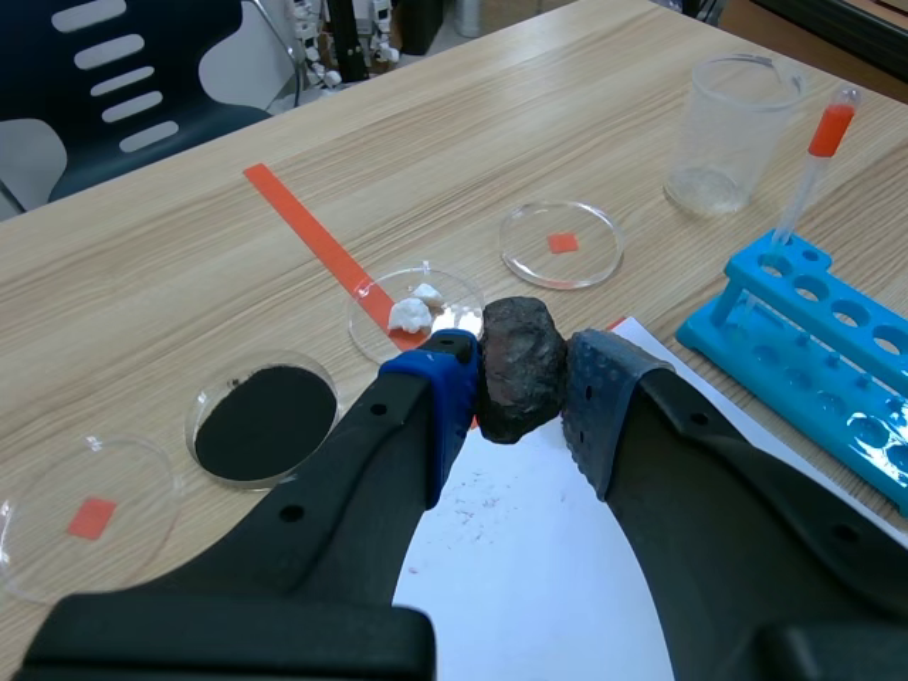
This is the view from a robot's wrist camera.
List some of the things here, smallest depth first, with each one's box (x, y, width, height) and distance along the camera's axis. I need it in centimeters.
1. plastic pipette: [742, 84, 119, 239], 24.2 cm
2. orange tape strip: [809, 104, 47, 53], 24.3 cm
3. white paper sheet: [394, 319, 514, 362], 27.3 cm
4. orange tape strip: [67, 498, 51, 43], 29.2 cm
5. clear petri dish: [0, 436, 180, 167], 29.4 cm
6. black powder: [194, 366, 142, 116], 32.4 cm
7. blue test tube rack: [677, 233, 231, 283], 32.8 cm
8. clear plastic beaker: [664, 54, 142, 160], 35.6 cm
9. white chunk: [389, 298, 44, 35], 35.6 cm
10. white chunk: [411, 284, 33, 24], 36.9 cm
11. clear petri dish: [348, 261, 136, 102], 37.7 cm
12. orange tape strip: [244, 165, 180, 185], 40.4 cm
13. clear petri dish: [499, 201, 125, 88], 41.2 cm
14. orange tape strip: [548, 233, 32, 21], 41.2 cm
15. dark blue chair: [0, 0, 270, 201], 80.9 cm

